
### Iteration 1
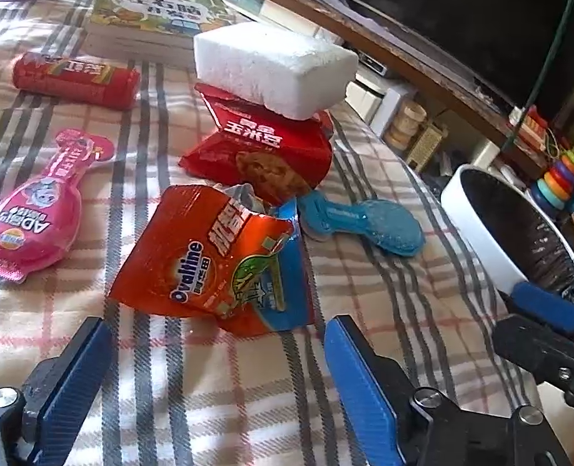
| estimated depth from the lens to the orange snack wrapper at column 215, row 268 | 15 cm. |
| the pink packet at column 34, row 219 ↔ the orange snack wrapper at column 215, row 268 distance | 8 cm. |
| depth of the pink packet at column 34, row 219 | 14 cm. |

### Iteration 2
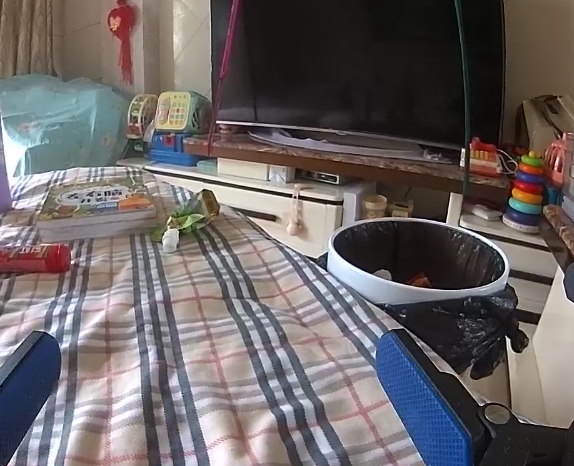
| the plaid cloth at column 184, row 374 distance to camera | 24 cm. |
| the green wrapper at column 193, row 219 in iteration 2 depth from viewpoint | 44 cm. |
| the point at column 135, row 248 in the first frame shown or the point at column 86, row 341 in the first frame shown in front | The point at column 86, row 341 in the first frame shown. |
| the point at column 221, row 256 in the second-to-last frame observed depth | 15 cm. |
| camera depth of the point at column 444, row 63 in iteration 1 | 118 cm. |
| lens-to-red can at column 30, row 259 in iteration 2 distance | 33 cm. |
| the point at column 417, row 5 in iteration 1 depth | 112 cm. |
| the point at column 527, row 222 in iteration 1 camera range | 41 cm. |
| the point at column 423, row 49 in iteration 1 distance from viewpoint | 118 cm. |
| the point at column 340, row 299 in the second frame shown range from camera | 33 cm. |
